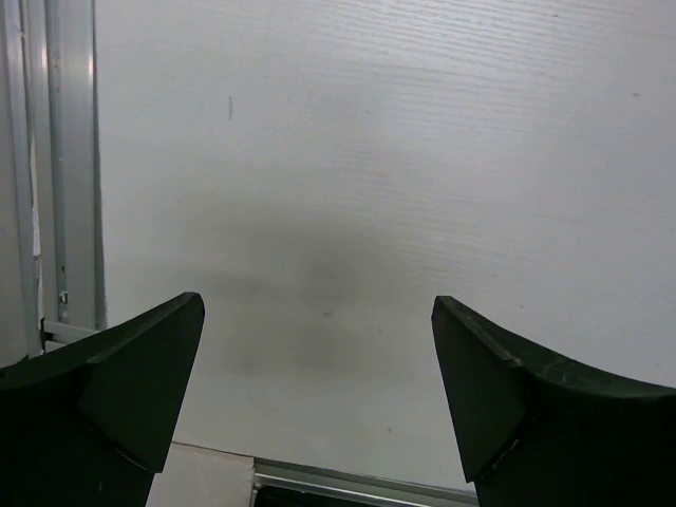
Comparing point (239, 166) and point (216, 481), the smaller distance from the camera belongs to point (239, 166).
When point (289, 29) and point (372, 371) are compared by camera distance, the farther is point (372, 371).
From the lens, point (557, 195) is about 244 millimetres away.
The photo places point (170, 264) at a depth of 278 millimetres.
